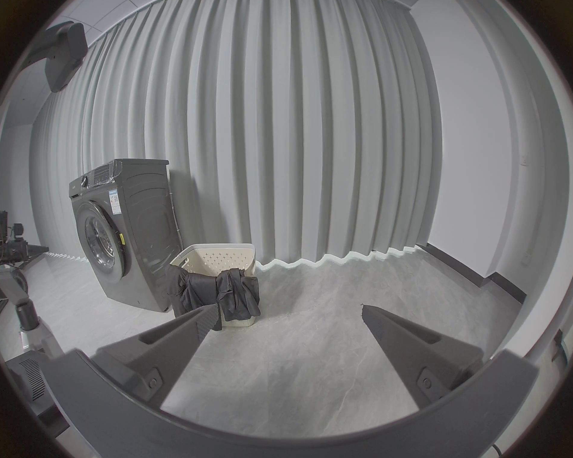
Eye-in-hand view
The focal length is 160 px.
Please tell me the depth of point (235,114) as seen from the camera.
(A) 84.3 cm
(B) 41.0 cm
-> A
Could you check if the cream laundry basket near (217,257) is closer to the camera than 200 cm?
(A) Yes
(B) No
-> A
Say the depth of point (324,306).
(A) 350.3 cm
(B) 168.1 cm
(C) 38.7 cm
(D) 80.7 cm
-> D
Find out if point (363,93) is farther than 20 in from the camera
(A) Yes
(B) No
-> A
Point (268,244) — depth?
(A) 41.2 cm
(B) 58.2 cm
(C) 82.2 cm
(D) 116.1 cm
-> D
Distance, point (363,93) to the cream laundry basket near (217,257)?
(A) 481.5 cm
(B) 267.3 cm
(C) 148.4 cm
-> C
